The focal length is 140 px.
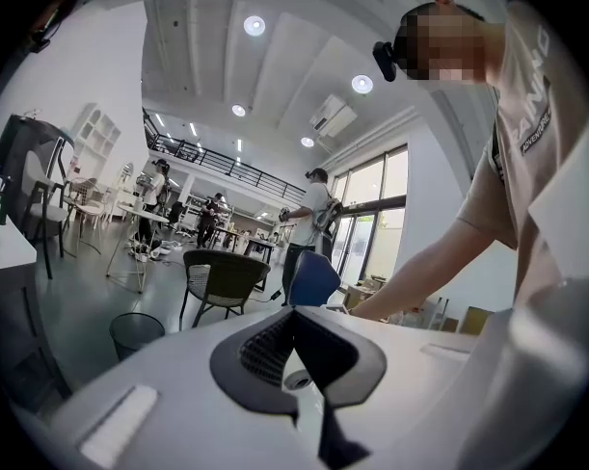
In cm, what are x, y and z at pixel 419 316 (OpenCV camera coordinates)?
(170.0, 110.2, 145.5)

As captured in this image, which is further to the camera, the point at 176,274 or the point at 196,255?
the point at 176,274

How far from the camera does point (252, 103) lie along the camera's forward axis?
4.612 m

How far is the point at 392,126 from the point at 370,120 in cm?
110.5

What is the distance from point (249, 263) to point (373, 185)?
15.302 ft

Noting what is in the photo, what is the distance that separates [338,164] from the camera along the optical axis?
17.964 ft

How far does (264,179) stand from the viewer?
6.188 m

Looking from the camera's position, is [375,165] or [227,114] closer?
[375,165]

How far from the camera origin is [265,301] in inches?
74.56

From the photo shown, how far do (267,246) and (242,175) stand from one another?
190.06 inches

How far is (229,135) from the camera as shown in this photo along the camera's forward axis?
544.7cm

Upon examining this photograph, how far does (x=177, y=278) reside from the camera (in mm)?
1492

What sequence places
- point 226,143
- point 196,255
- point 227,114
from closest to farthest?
point 196,255, point 227,114, point 226,143

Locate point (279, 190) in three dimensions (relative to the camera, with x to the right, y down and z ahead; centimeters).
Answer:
(-70.2, -204.9, 645.1)

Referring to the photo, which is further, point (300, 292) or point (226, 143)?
point (226, 143)

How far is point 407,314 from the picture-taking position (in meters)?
1.560

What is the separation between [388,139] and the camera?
344.3 centimetres

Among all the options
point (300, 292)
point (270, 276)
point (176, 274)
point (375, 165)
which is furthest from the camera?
point (375, 165)

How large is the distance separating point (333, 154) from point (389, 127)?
2.563m

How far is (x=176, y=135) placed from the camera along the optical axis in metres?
5.192

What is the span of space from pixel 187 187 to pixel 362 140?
648.5 centimetres

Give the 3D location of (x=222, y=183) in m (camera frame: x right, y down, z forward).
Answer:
(-2.909, -2.088, 5.346)

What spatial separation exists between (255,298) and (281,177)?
5.711 metres
